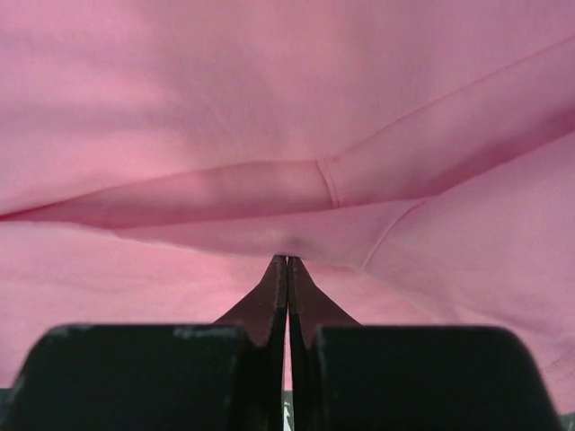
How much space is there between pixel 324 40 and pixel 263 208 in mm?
72

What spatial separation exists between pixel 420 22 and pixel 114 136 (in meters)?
0.13

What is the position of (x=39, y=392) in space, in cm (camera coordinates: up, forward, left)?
(-1.5, 3.0, 2.2)

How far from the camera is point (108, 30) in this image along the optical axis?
0.14 metres

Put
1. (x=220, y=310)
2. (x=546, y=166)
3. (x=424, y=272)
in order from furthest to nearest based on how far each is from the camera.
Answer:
1. (x=220, y=310)
2. (x=424, y=272)
3. (x=546, y=166)

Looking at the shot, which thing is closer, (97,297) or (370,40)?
(370,40)

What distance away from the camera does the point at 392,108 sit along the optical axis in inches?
5.17

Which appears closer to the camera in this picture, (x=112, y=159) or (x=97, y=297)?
(x=112, y=159)

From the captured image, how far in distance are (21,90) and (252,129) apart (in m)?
0.10

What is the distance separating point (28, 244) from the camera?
0.19 metres

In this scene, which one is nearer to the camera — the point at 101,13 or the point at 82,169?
the point at 101,13

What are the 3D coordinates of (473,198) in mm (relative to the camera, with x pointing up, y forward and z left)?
(8, 133, -69)

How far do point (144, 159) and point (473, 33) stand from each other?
0.14 meters

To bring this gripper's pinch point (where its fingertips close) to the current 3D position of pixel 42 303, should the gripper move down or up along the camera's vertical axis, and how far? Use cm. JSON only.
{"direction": "down", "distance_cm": 3.2}

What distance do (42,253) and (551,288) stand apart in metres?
0.24

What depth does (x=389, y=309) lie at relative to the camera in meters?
0.17

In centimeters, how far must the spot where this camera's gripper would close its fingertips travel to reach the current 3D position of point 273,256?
0.9

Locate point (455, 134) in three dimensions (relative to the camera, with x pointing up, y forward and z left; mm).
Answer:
(32, 131, -61)

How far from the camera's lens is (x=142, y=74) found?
139 millimetres

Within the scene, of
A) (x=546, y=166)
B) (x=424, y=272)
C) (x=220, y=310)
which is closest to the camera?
(x=546, y=166)

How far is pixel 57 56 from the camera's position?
0.14 meters

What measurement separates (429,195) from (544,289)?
5.9 cm

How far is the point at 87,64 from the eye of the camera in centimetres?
14.1

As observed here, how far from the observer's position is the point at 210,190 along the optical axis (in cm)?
15.9

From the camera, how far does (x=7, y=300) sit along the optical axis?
0.21 m

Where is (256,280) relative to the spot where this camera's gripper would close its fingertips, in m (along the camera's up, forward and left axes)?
(-0.011, 0.025, 0.015)

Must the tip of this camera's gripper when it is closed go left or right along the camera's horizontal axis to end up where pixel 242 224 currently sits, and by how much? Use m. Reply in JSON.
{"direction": "left", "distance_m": 0.020}
